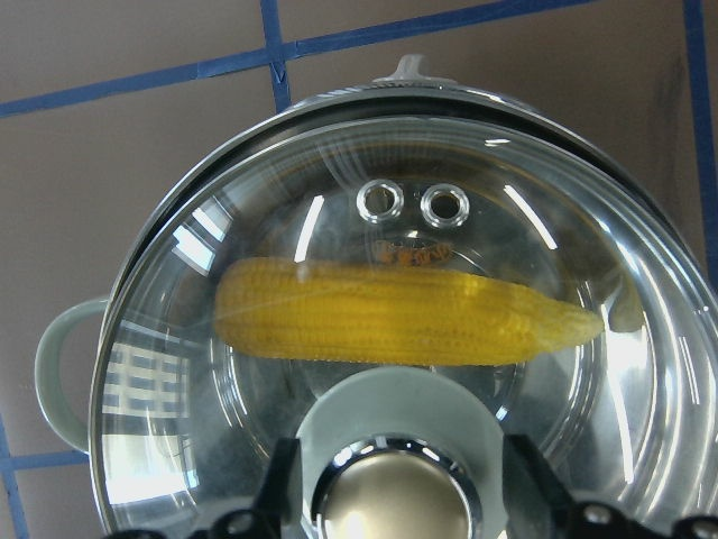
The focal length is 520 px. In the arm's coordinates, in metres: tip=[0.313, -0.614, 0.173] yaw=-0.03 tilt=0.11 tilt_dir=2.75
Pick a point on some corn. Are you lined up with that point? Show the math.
Corn: pixel (315, 309)
Where the gripper would land: (400, 461)
Offset right in the picture: about -0.040 m
Offset up in the picture: about 0.038 m
Picture right, in the arm's axes = (cos(yaw), sin(yaw)) = (cos(-0.03), sin(-0.03)) = (1.000, -0.030)
Picture up, in the arm's axes = (-sin(yaw), cos(yaw)) = (0.030, 1.000)
Move = offset right * picture right + offset up * picture up = -0.040 * (1.000, -0.030) + 0.038 * (0.030, 1.000) = (-0.039, 0.039) m
Goal = tip + move = (0.313, -0.614) + (-0.039, 0.039) = (0.274, -0.575) m
Length of the move = sqrt((-0.039)^2 + 0.039^2) = 0.055 m
Lined up (within 0.02 m)? 0.055 >= 0.02, so no
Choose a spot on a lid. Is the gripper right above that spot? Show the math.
Lid: pixel (415, 201)
Where the gripper would land: (400, 461)
Offset right in the picture: about 0.005 m
Offset up in the picture: about 0.085 m
Picture right, in the arm's axes = (cos(yaw), sin(yaw)) = (cos(-0.03), sin(-0.03)) = (1.000, -0.030)
Picture up, in the arm's axes = (-sin(yaw), cos(yaw)) = (0.030, 1.000)
Move = offset right * picture right + offset up * picture up = 0.005 * (1.000, -0.030) + 0.085 * (0.030, 1.000) = (0.008, 0.085) m
Goal = tip + move = (0.313, -0.614) + (0.008, 0.085) = (0.321, -0.529) m
Length of the move = sqrt(0.008^2 + 0.085^2) = 0.085 m
Lined up (within 0.02 m)? 0.085 >= 0.02, so no
